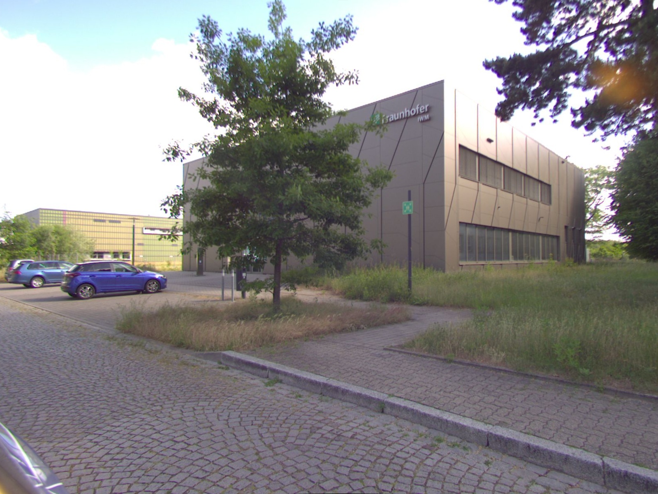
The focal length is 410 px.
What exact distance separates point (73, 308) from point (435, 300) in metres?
12.0

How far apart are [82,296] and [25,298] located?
14.4 ft

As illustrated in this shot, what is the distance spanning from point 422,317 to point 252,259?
14.6 feet

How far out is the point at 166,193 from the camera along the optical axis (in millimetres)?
8218

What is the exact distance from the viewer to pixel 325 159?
30.3 ft

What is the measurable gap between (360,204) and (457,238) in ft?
41.6

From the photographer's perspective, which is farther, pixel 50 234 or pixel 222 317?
pixel 50 234

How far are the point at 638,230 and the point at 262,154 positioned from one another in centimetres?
4709

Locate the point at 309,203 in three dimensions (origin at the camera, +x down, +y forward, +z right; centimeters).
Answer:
(-79, 767, -35)

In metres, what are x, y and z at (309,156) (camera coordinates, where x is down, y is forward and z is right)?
(-1.99, 9.34, -0.44)

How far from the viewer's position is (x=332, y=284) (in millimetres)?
17672

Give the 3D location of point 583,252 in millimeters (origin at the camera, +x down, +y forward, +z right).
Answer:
(511, 40501, 25766)

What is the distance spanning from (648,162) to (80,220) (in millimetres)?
90039

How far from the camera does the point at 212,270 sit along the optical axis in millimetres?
35270

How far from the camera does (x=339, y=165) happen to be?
9.49 m

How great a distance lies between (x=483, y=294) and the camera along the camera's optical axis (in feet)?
41.3

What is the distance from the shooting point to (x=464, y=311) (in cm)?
1103

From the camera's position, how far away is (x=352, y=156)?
9235 millimetres

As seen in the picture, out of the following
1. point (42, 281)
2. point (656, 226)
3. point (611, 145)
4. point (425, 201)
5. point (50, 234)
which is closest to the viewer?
point (611, 145)

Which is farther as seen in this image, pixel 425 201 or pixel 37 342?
pixel 425 201

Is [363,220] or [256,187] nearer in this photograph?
[256,187]

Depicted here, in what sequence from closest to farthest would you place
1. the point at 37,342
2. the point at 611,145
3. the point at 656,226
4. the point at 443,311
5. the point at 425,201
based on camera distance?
the point at 37,342
the point at 611,145
the point at 443,311
the point at 425,201
the point at 656,226

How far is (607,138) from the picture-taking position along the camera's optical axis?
937 cm
